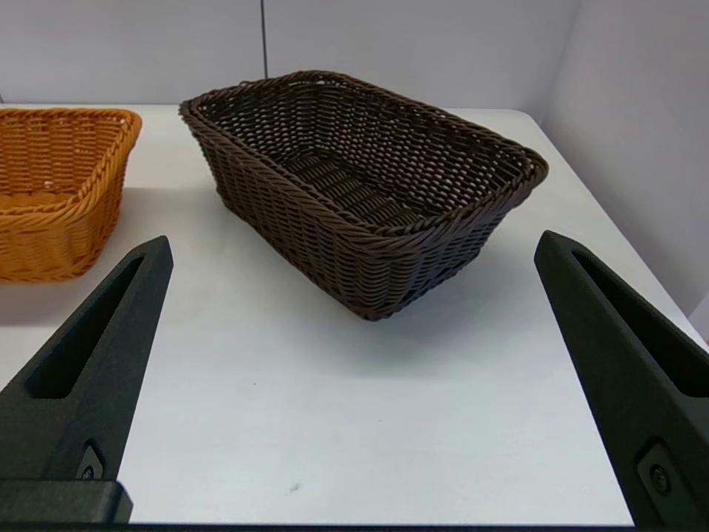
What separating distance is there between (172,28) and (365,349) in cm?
59.1

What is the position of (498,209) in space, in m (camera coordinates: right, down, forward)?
(0.111, -0.044, 0.398)

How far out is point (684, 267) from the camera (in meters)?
0.575

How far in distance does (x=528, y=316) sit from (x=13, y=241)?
1.534 ft

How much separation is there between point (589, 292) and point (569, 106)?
761 millimetres

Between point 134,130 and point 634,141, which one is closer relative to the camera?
point 134,130

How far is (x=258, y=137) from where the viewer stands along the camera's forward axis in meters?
0.587

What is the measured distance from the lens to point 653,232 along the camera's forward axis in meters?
0.615

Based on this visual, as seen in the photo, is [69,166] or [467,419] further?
[69,166]

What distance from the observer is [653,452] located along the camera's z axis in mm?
92

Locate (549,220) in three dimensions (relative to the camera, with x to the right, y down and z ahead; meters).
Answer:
(0.233, -0.055, 0.615)

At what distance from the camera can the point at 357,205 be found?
57.0 centimetres

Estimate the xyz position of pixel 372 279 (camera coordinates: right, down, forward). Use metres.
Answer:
(0.013, 0.011, 0.381)

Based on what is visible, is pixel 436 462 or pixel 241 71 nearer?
pixel 436 462

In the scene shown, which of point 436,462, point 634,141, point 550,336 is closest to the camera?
point 436,462

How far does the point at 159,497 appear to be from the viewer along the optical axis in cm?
27.4

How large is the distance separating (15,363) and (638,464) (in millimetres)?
396

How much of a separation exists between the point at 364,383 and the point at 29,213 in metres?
0.302

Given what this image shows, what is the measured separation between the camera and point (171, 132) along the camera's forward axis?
685mm

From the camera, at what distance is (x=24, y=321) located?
360 millimetres

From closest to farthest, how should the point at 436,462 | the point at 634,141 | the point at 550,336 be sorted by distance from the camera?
the point at 436,462, the point at 550,336, the point at 634,141

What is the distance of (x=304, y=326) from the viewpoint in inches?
16.29

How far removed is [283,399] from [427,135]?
1.097ft
